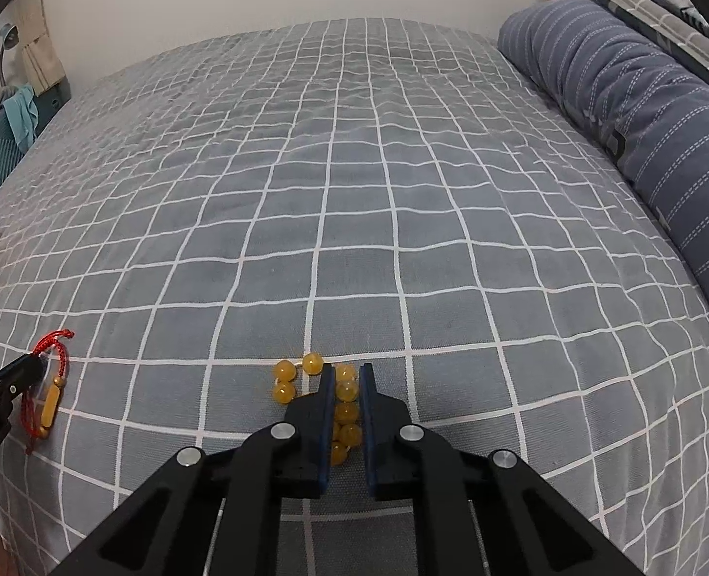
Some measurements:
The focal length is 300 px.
[INFO] the spot at pixel 406,114 distance to camera: 33 cm
[INFO] closer to viewer the spot at pixel 298,164 vs the spot at pixel 164,312: The spot at pixel 164,312
[INFO] camera depth of the spot at pixel 233,442: 11 cm
[INFO] the spot at pixel 434,295 depth value: 17 cm
[INFO] the spot at pixel 371,322 depth (from camera): 15 cm
[INFO] depth to the spot at pixel 432,265: 18 cm
